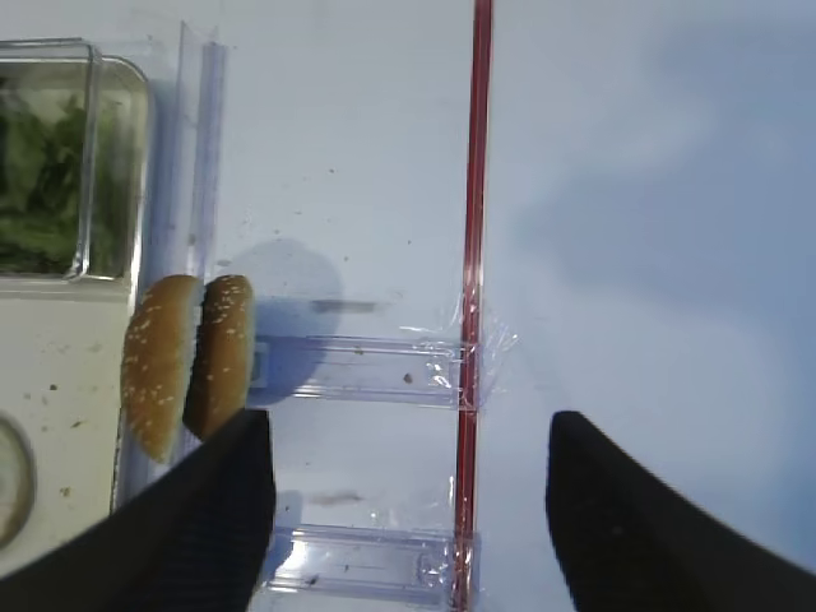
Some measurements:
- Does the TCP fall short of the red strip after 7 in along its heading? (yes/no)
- yes
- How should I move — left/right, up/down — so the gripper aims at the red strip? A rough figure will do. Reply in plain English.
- Move the gripper 2 in to the right and 3 in up.
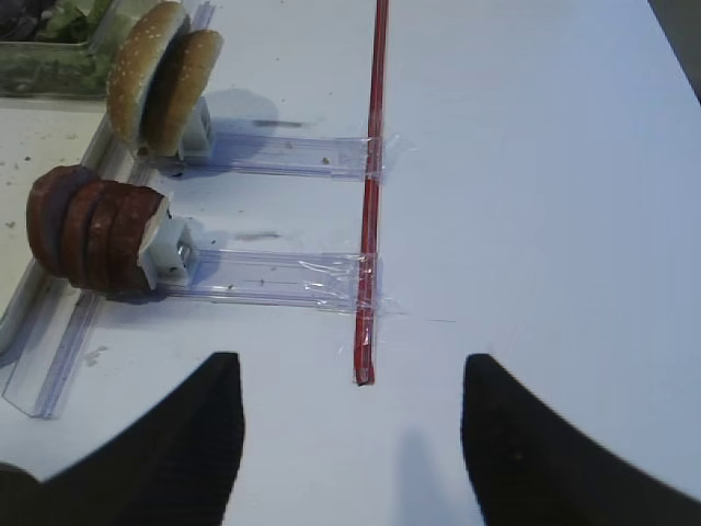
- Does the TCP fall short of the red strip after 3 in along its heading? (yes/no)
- yes
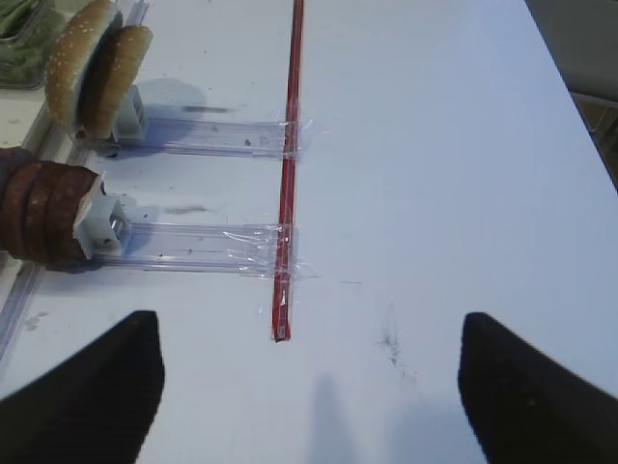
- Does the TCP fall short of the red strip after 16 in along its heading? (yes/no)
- no
